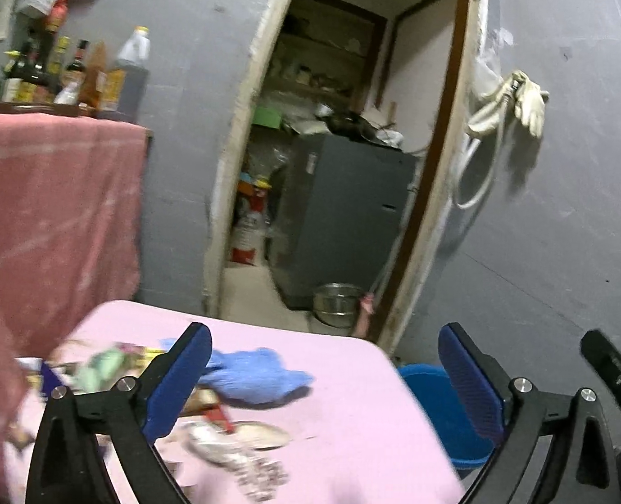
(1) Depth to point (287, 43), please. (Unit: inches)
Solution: About 63.3 in.
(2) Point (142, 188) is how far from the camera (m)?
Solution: About 0.634 m.
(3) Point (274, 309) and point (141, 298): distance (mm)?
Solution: Straight line: 713 mm.
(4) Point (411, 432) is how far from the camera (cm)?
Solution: About 25.3 cm.
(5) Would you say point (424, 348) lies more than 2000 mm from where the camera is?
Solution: No
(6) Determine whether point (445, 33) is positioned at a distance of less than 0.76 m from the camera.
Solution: No
